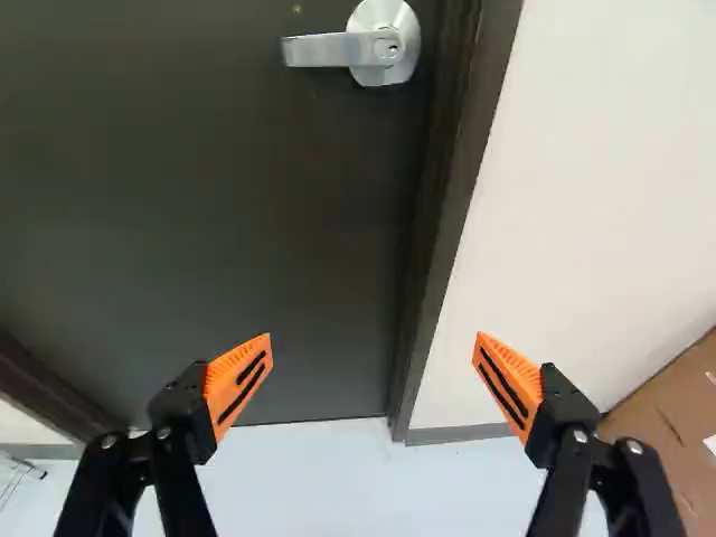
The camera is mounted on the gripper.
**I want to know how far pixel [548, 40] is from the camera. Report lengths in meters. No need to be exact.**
0.28 meters.

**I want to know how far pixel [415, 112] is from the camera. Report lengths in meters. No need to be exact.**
0.35 meters.

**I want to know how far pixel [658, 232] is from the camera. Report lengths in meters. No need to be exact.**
0.45 meters.

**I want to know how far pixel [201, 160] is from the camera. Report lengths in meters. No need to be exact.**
0.38 meters.

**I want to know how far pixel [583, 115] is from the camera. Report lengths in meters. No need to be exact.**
0.32 meters.

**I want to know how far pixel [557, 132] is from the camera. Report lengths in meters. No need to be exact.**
0.33 meters.

